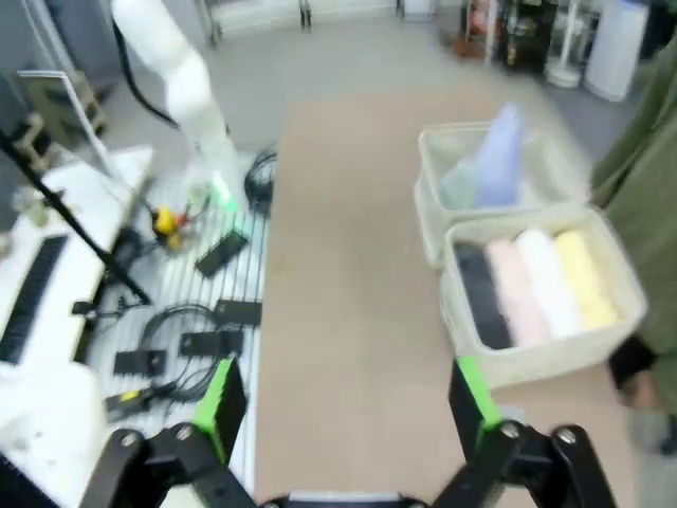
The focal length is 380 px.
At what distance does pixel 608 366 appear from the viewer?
0.530m

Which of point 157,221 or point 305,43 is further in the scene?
point 305,43

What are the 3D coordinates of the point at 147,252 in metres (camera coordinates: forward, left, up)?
(0.941, 0.511, 0.030)

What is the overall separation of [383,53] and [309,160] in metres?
2.635

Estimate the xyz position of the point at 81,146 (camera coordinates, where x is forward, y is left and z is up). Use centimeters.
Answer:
(86.9, 71.7, 32.7)

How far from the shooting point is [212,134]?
0.893 metres

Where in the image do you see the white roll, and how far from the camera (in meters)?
(547,278), 0.546 meters

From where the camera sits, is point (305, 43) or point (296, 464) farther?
point (305, 43)

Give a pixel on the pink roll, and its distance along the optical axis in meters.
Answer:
(513, 287), 0.548 meters

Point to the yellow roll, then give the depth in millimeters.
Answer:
(584, 274), 549 millimeters

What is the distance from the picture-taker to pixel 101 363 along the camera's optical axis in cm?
79.1

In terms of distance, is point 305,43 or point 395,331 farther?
point 305,43

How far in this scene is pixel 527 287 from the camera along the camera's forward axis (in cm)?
55.3

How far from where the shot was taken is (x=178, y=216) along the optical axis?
39.08 inches

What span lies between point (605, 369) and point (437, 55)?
3.071 m

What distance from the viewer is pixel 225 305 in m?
0.845

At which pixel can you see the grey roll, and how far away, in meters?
[481,297], 0.532 meters

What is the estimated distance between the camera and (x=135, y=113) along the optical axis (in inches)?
122.80

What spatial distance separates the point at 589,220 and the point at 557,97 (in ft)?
8.390

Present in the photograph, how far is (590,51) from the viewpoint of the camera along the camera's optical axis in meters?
2.520

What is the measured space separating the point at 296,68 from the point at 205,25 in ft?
5.151
